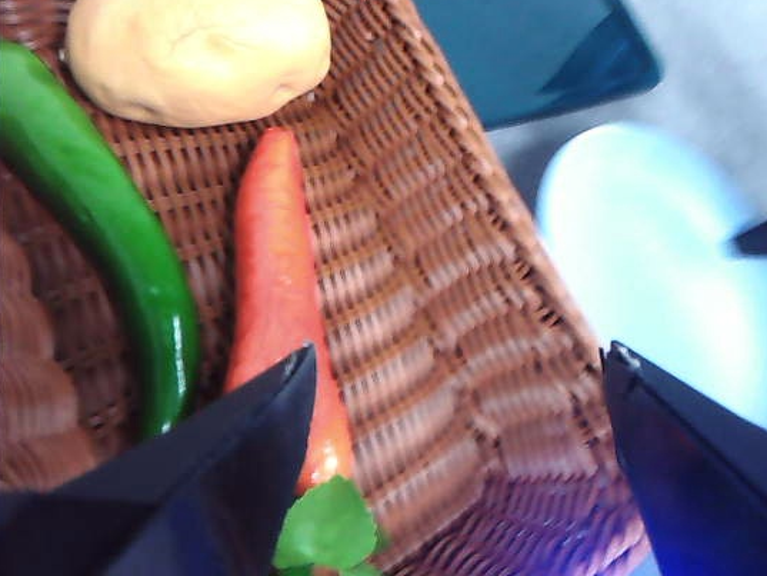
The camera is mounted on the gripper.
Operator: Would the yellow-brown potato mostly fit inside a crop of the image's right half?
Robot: no
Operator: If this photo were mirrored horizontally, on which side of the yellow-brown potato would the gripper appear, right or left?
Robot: left
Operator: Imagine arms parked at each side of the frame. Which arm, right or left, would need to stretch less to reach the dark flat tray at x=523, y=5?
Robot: right
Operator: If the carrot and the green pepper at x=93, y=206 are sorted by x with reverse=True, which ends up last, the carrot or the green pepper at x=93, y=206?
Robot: the green pepper
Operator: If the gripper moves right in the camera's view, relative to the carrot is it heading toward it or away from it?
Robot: away from it
